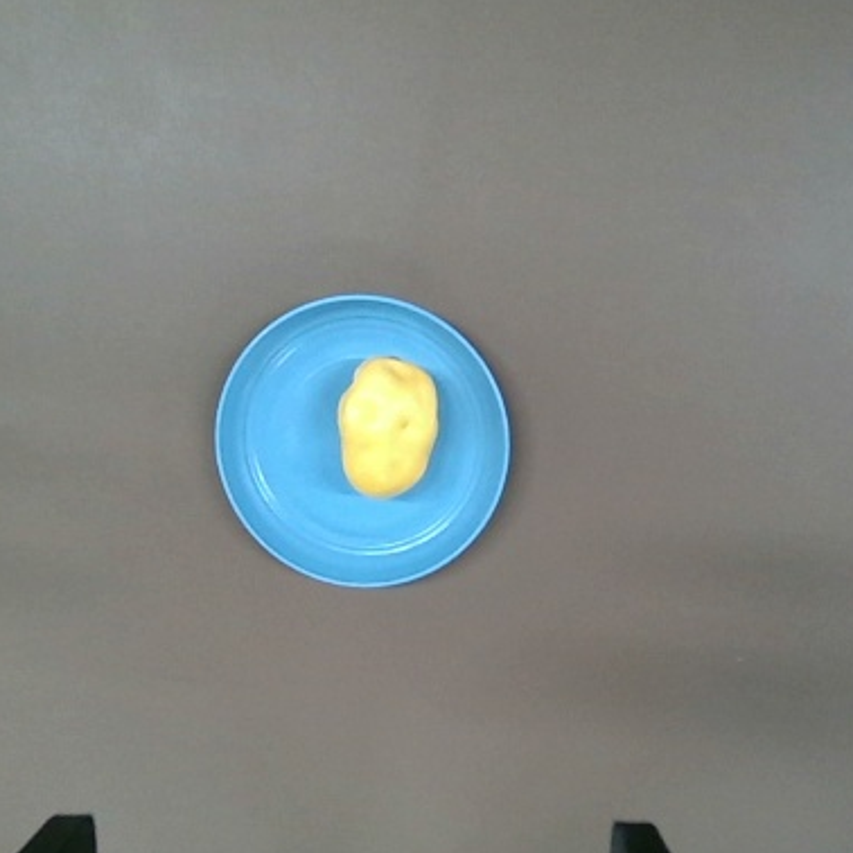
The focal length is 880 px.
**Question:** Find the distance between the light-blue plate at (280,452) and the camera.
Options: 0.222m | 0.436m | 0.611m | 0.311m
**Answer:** 0.611m

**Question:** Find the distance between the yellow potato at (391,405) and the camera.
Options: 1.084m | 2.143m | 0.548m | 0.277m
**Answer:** 0.548m

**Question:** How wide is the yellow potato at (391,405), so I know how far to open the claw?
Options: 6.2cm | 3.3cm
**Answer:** 6.2cm

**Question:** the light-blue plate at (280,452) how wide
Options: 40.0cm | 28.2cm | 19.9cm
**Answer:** 19.9cm

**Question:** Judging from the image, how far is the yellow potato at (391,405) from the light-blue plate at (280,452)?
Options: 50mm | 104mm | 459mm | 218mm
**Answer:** 104mm

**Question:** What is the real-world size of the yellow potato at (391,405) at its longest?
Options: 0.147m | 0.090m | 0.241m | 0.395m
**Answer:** 0.090m

